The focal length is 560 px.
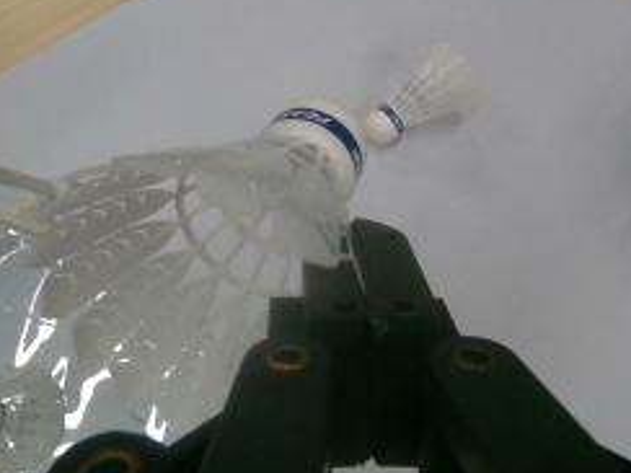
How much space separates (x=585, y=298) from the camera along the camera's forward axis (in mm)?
427

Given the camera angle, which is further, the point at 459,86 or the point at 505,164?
the point at 505,164

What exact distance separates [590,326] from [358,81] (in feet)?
0.83

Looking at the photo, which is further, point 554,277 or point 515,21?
point 515,21

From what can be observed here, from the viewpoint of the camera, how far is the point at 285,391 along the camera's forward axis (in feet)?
0.22

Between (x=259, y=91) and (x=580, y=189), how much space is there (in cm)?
26.5

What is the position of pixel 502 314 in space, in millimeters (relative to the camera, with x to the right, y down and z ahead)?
(134, 56, 409)

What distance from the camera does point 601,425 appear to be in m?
0.40

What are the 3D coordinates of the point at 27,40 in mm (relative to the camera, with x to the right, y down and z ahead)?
(-215, -147, 407)

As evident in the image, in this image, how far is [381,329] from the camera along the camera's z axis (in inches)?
3.20

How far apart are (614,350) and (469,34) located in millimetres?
274

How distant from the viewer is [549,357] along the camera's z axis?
16.04 inches

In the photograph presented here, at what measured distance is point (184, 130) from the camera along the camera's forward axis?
394 mm

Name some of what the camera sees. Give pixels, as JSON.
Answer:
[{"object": "white feathered shuttlecock", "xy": [265, 187]}]

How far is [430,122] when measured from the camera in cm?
44.1

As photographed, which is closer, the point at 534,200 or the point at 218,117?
the point at 218,117

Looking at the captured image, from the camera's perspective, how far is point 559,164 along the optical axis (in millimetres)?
456

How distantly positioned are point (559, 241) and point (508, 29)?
18.8 cm
